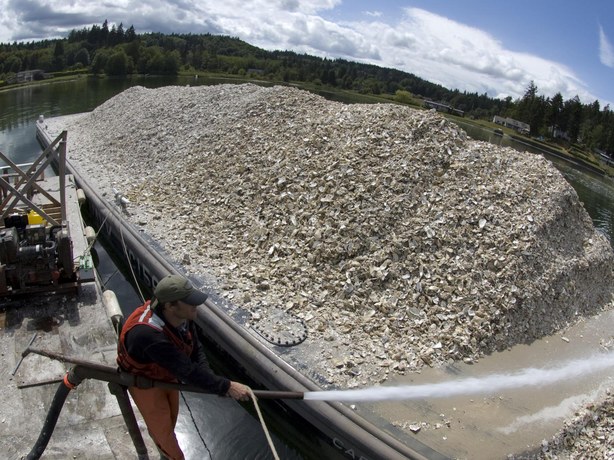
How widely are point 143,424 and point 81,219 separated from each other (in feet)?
21.3

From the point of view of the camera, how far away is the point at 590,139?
49283mm

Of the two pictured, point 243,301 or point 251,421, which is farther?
point 243,301

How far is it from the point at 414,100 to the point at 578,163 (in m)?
42.7

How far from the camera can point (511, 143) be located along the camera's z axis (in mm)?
46088

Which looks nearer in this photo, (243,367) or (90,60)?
(243,367)

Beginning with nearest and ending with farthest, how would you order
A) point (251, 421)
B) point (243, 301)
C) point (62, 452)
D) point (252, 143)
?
point (62, 452) → point (251, 421) → point (243, 301) → point (252, 143)

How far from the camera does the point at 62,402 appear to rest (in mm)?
3557

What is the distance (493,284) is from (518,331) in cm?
87

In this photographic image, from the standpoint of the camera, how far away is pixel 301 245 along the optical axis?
839 centimetres

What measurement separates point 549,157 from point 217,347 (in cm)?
4440

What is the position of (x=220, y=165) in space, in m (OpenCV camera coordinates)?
(-2.34, -1.74, 11.57)

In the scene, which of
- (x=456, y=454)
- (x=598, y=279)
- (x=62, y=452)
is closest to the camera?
(x=62, y=452)

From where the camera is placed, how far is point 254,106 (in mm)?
13802

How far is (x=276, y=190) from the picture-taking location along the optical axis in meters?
9.78

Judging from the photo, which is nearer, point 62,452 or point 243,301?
point 62,452

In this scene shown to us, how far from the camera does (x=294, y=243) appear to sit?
847cm

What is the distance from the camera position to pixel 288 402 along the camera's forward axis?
6.30 metres

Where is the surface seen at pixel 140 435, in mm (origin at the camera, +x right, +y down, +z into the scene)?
(-1546, 1913, 3911)

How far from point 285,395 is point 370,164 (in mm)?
6935

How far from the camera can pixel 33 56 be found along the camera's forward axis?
218 ft

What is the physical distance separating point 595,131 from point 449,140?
48.9 metres

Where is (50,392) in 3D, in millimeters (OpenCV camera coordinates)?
(-2914, 1848, 4803)
